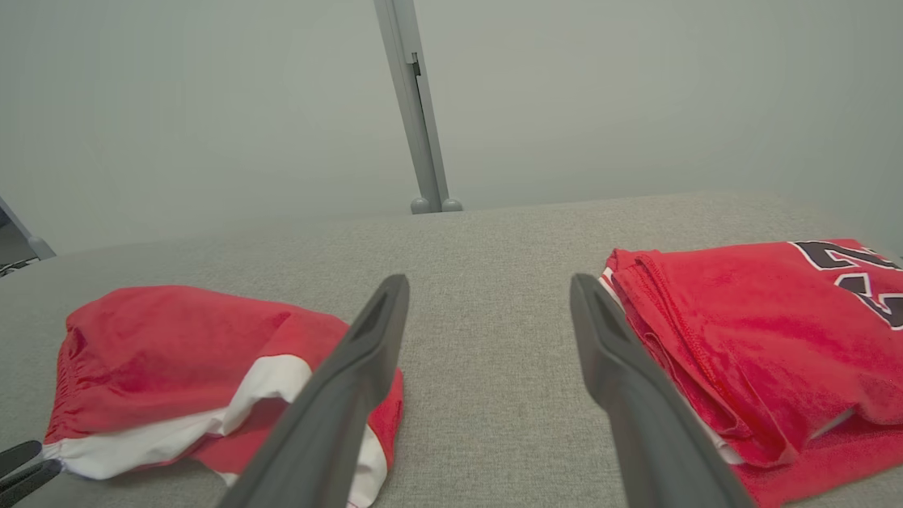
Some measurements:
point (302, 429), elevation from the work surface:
154 mm
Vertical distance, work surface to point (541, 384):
0 mm
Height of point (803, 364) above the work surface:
30 mm
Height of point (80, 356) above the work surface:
48 mm
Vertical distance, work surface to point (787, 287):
25 mm
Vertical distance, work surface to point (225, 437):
35 mm
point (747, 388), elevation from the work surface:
25 mm
